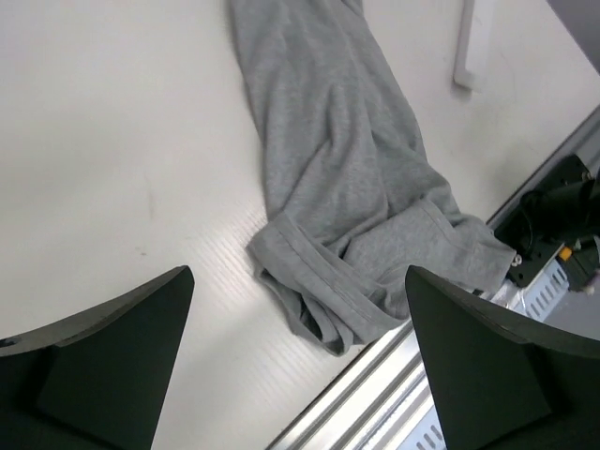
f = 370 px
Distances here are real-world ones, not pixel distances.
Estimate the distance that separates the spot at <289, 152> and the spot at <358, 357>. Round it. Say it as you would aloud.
twenty-one centimetres

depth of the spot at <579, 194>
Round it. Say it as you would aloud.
thirty-seven centimetres

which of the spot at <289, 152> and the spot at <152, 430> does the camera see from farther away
the spot at <289, 152>

